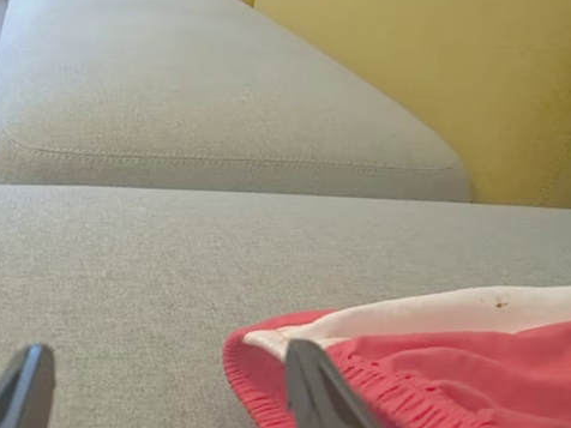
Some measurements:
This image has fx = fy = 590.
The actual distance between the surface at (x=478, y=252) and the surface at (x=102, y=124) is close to 37.8 centimetres.
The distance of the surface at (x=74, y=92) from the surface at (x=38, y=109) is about 5.0 centimetres.
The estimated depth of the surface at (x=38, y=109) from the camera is 60.2 centimetres.
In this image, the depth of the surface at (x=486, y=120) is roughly 79.7 centimetres.
